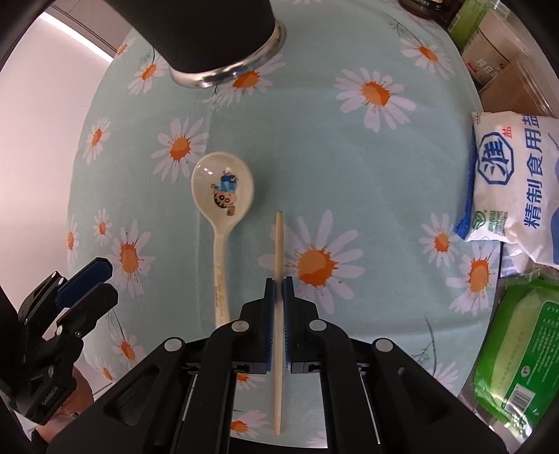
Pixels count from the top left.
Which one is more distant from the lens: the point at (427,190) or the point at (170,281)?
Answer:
the point at (170,281)
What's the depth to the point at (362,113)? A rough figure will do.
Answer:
124 mm
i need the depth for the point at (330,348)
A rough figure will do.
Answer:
67 mm
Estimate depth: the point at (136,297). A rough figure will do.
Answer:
154 mm
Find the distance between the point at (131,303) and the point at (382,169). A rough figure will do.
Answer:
230 mm
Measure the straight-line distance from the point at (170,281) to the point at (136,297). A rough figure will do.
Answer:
48 mm
